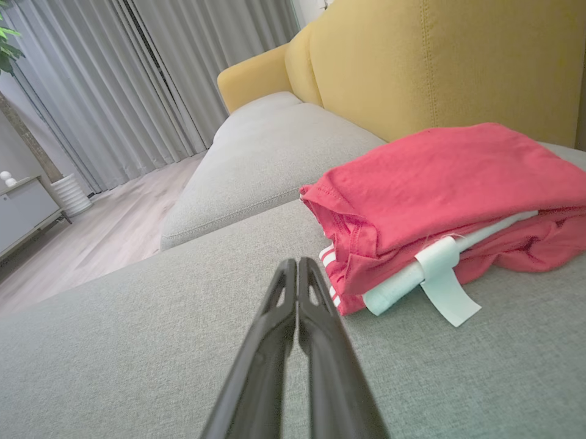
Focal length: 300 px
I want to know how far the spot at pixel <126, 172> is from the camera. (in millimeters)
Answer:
3659 millimeters, roughly.
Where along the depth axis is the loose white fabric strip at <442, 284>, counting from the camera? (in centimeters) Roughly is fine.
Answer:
Maybe 19 centimeters.
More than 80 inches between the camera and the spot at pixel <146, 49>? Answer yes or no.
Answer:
Yes
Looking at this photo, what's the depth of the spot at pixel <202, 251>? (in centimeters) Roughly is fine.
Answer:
The camera is 38 centimeters from the spot at pixel <202, 251>.
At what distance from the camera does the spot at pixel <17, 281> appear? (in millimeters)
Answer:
Maybe 1832 millimeters.
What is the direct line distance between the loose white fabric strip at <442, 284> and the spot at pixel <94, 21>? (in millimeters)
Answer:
4058 millimeters or so.
